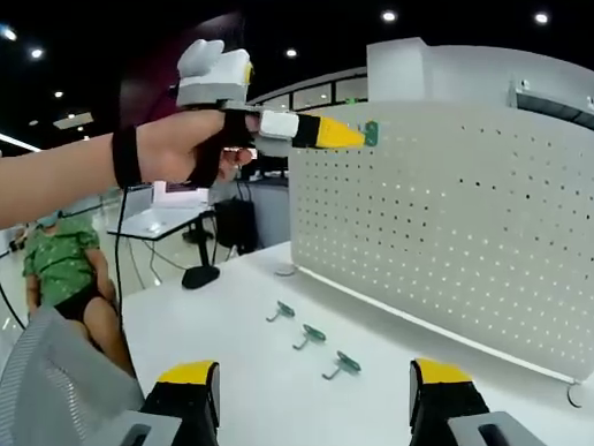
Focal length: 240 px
[INFO] the spot at 307,346 distance from lens (centimeters): 34
[INFO] more distant of the spot at 356,78 / the spot at 335,163: spot at 356,78
[INFO] camera-to-spot at 272,388 distance (centimeters): 26
[INFO] d(the spot at 356,78, the spot at 335,163) (centimeters): 376
[INFO] straight-line distance the spot at 149,289 to the spot at 307,346 (centimeters): 41
[INFO] depth difference (the spot at 364,188 farther than the spot at 500,235) (centimeters): 17
[INFO] depth at the spot at 149,289 (centimeters): 50
